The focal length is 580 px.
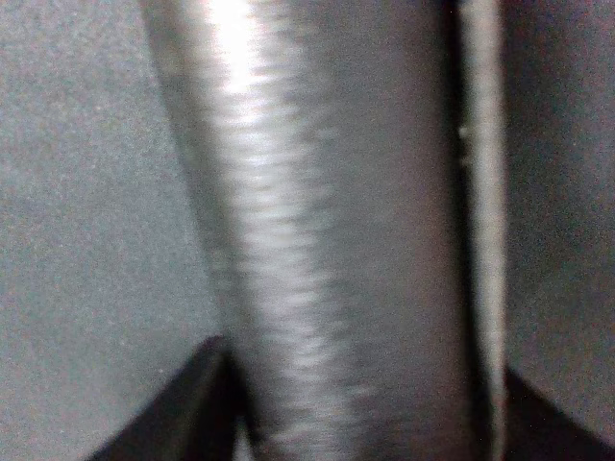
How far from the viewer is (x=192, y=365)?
0.095 meters

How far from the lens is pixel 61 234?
120 millimetres

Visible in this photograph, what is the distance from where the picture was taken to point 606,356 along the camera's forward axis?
0.404ft

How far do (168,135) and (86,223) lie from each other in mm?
26

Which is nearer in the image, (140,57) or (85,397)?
(140,57)

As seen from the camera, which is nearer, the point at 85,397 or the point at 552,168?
the point at 552,168

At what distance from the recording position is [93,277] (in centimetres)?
12.4

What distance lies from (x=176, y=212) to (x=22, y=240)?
0.108ft

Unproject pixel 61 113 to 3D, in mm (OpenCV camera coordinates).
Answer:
(-46, -21, 111)

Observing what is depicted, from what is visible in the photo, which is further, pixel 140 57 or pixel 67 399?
pixel 67 399

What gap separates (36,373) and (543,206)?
115 mm

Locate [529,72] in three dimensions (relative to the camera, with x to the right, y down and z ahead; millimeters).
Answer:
(39, -27, 103)

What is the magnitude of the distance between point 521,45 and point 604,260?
46 mm

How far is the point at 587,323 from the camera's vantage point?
121mm

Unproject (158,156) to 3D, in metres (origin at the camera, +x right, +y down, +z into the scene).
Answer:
(-0.029, -0.014, 0.113)

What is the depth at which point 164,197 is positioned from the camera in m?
0.116

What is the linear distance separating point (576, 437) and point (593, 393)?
5.7 centimetres

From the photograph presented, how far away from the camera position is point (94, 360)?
0.433 feet

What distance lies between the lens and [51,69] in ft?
0.353

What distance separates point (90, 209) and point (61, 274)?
0.055 feet

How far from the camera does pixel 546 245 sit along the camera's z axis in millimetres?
115
